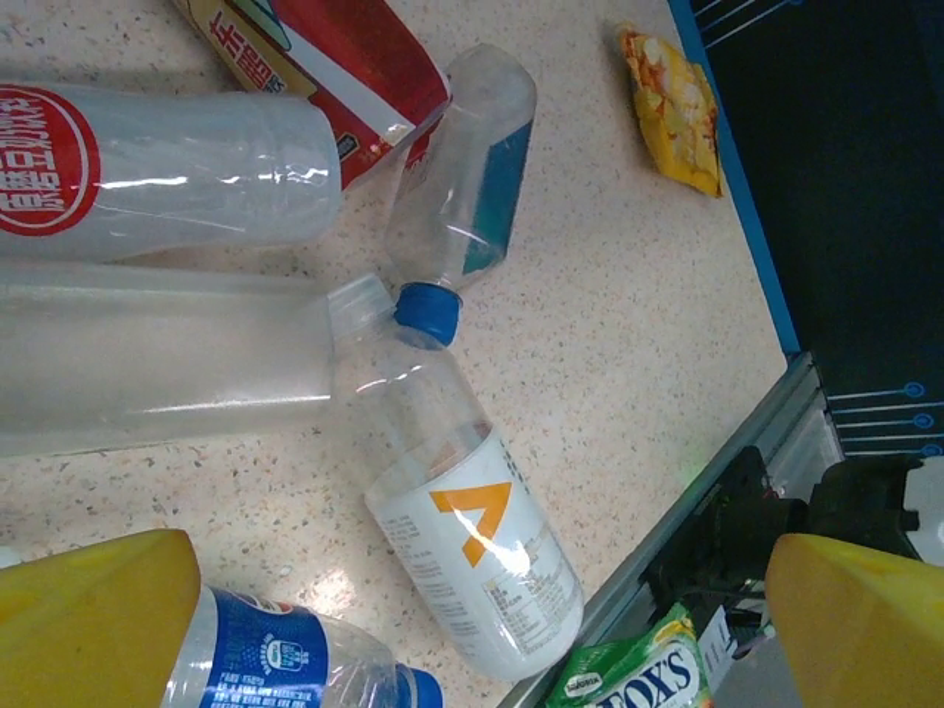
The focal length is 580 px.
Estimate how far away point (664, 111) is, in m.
0.469
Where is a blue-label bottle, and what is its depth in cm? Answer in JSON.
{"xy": [266, 657], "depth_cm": 18.0}
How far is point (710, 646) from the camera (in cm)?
43.3
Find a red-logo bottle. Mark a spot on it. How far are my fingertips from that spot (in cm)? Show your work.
Where the fingertips would meet: at (479, 564), depth ~ 9.3 cm
Red-logo bottle: at (148, 162), depth ~ 18.0 cm
Ahead = object depth - fingertip depth = 18.0 - 9.3 = 8.7 cm
Right of the fingertips ~ -10.4 cm
Down from the fingertips ~ -9.4 cm
Straight-line distance = sqrt(ahead**2 + right**2 + down**2) = sqrt(8.7**2 + (-10.4)**2 + (-9.4)**2) = 16.5 cm
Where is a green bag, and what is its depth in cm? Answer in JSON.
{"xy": [634, 679], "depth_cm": 33.4}
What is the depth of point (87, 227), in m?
0.174
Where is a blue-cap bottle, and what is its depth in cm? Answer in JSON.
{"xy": [465, 185], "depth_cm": 27.8}
